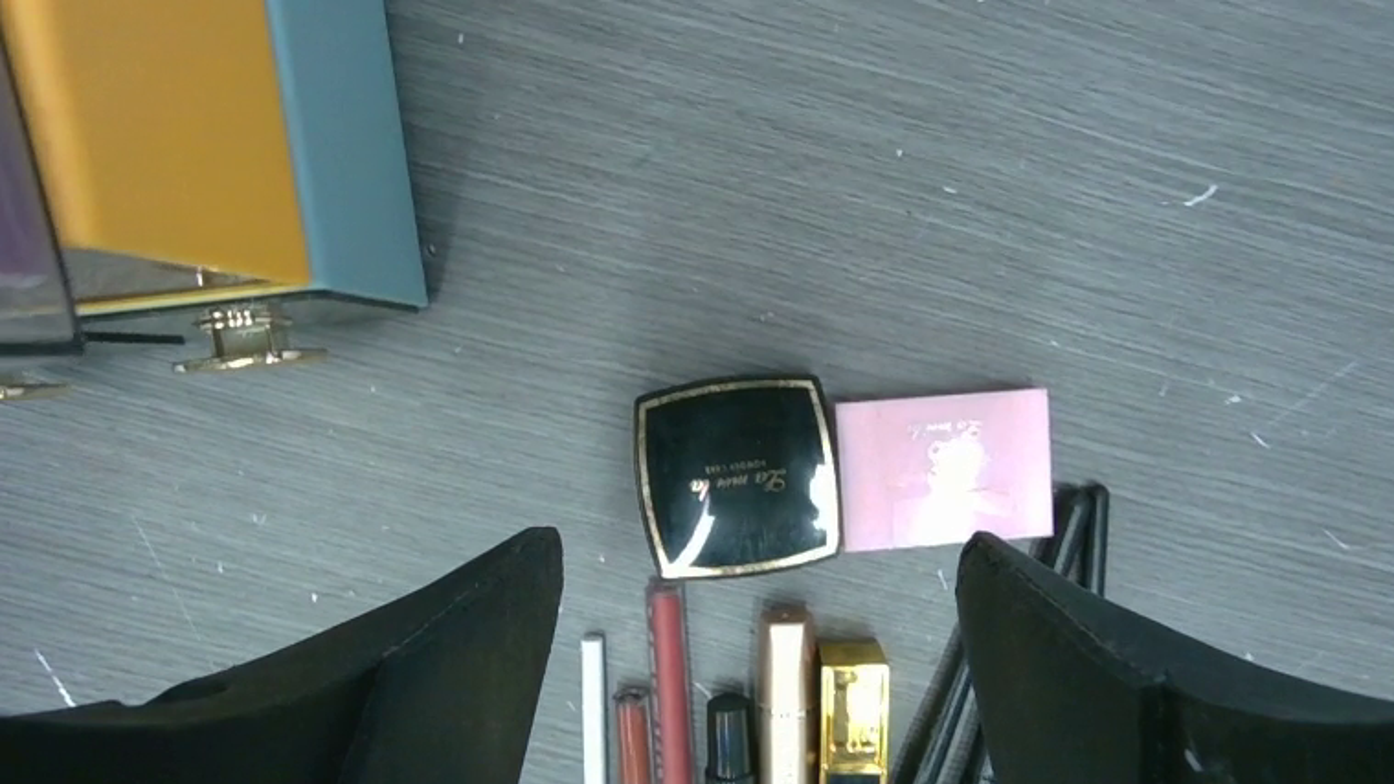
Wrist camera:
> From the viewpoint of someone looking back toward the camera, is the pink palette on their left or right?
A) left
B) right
A
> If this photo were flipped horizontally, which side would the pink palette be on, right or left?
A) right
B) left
B
